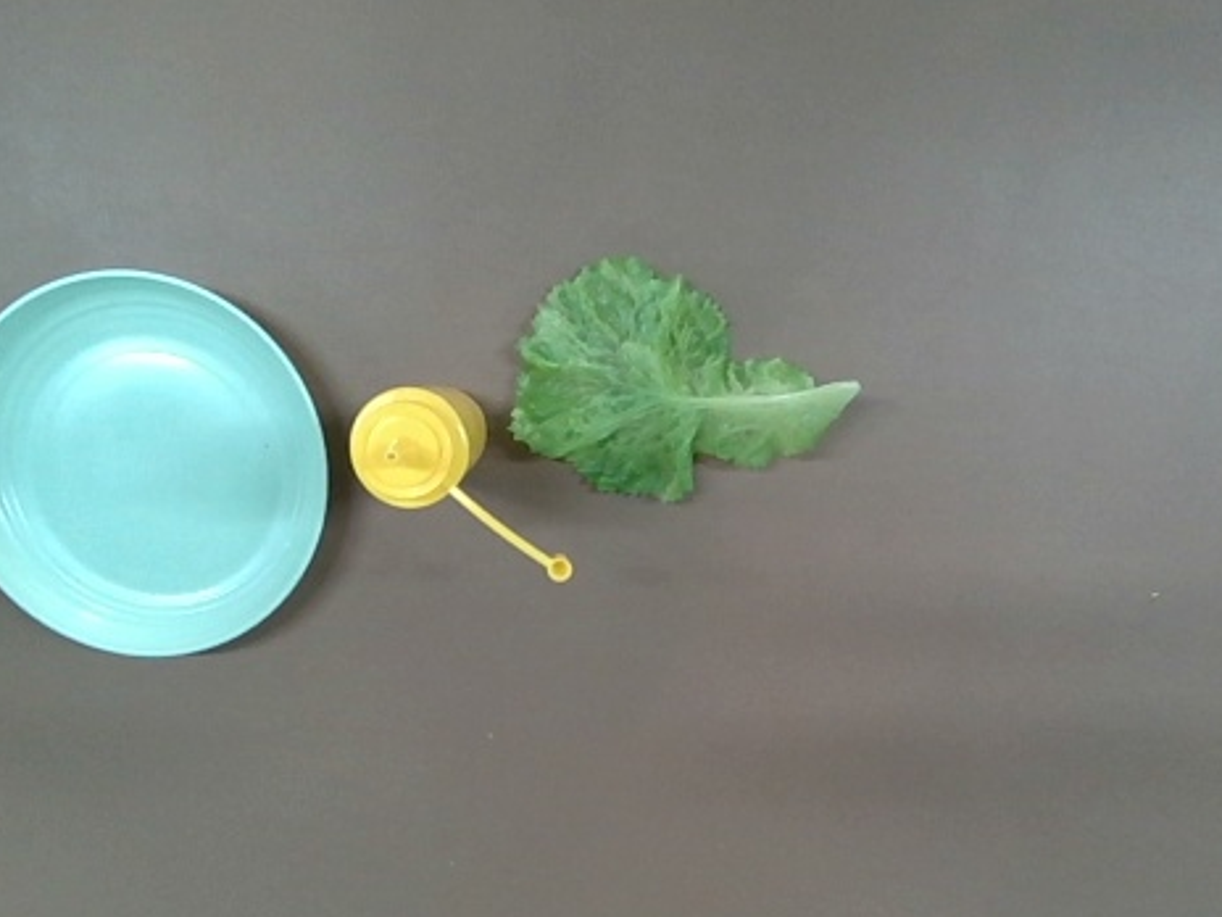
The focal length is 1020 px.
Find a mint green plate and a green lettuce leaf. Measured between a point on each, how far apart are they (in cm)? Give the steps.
Mint green plate: pixel (135, 441), depth ≈ 53.9 cm
Green lettuce leaf: pixel (633, 386), depth ≈ 52.4 cm
Difference in the image plane ≈ 26.5 cm
Depth difference = 53.9 - 52.4 = 1.5 cm
Straight-line distance = √(difference in the image plane² + depth difference²) = √(26.5² + 1.5²) = 26.5 cm
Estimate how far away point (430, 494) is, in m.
0.40
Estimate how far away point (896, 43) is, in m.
0.51
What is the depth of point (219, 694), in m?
0.57
